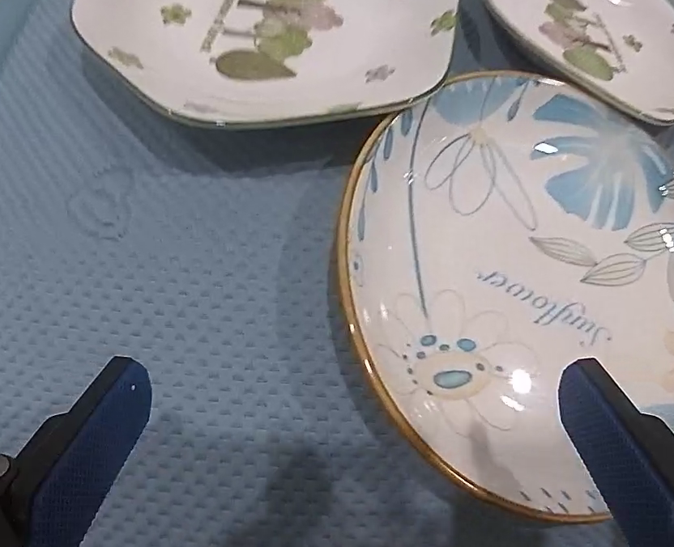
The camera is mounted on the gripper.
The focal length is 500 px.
sensor-to-blue textured mat at (x=74, y=247) distance: 0.177 m.
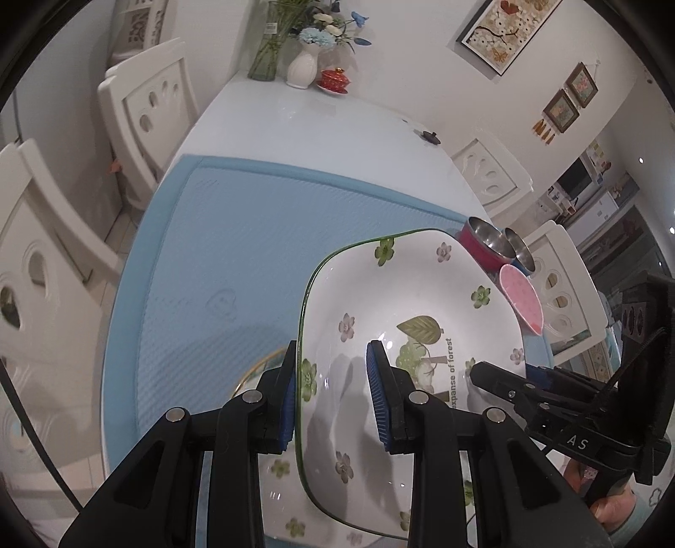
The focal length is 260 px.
sensor-to-point at (x=483, y=208) distance: 0.654 m.
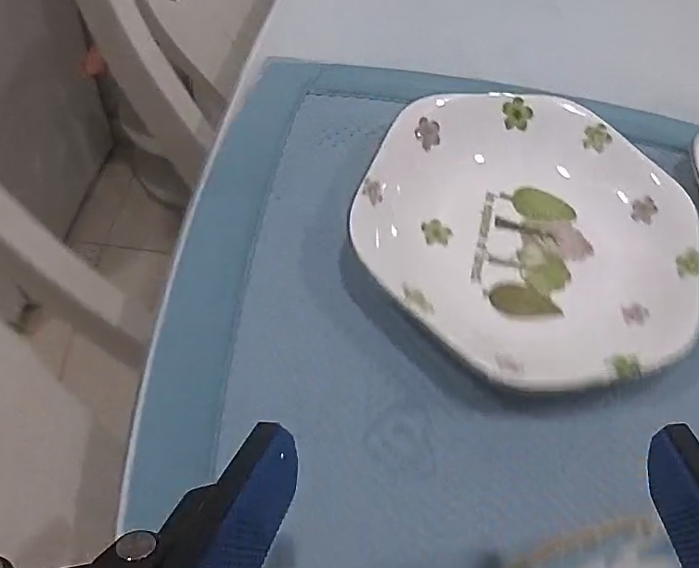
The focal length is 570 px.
sensor-to-point at (x=9, y=247) distance: 0.276 m.
